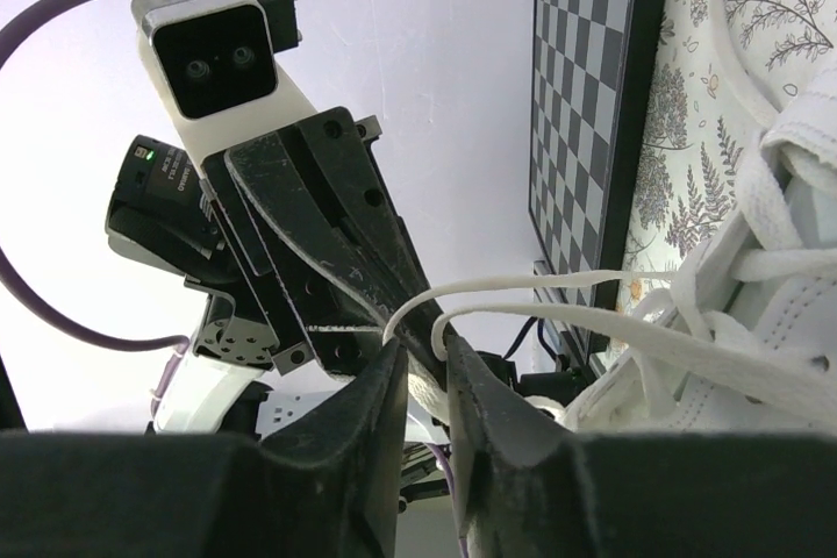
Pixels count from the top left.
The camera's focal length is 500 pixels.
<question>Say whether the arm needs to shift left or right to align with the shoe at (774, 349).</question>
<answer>right</answer>
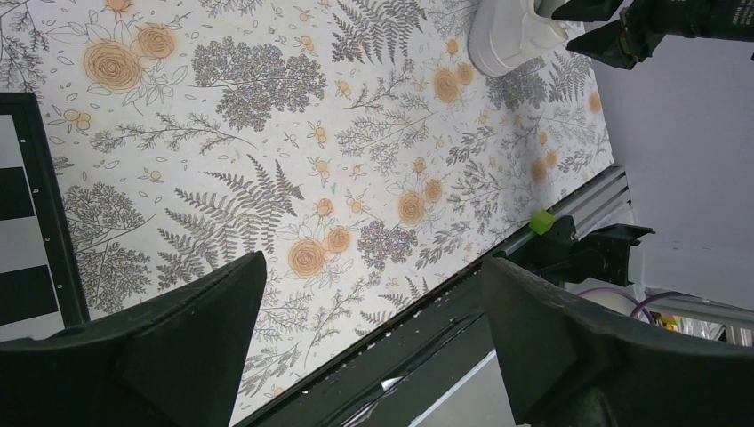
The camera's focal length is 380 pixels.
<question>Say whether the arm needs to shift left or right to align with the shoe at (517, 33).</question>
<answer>right</answer>
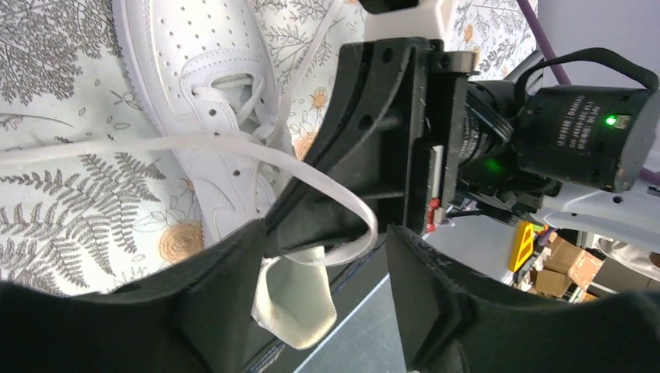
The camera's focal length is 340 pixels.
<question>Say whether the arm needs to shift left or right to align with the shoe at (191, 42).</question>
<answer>left</answer>
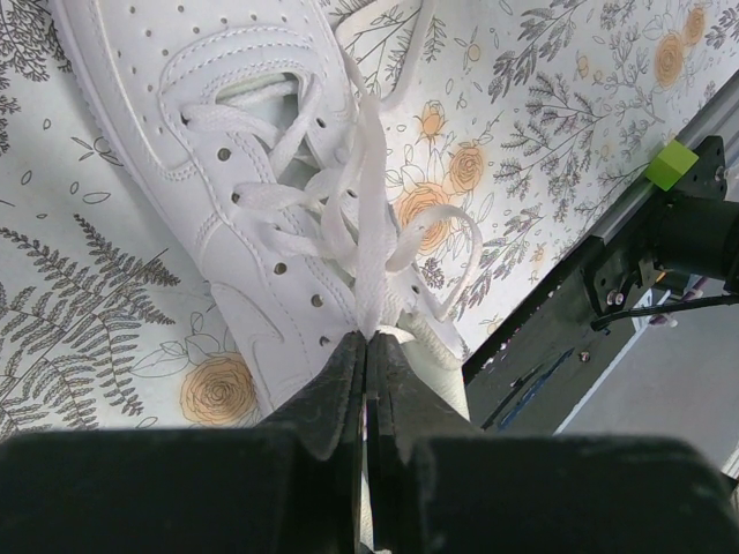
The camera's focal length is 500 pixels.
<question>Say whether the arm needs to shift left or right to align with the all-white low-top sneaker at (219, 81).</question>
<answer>left</answer>
